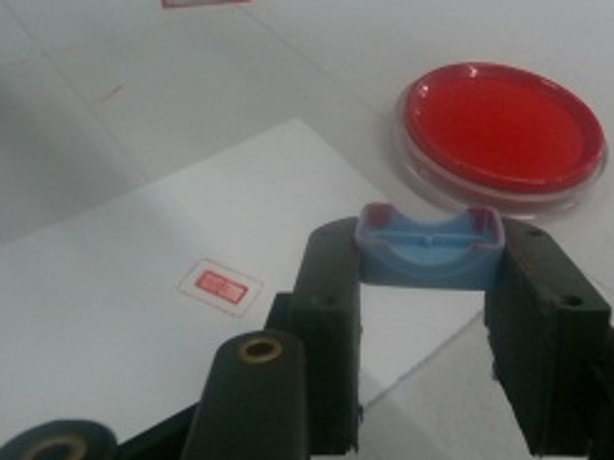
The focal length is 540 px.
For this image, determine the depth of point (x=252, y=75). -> 23.3 cm
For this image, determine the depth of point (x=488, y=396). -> 13.5 cm
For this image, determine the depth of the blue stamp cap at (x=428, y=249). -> 8.1 cm
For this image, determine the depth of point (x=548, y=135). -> 19.0 cm
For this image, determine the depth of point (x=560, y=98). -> 20.3 cm
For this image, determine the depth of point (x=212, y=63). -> 23.9 cm
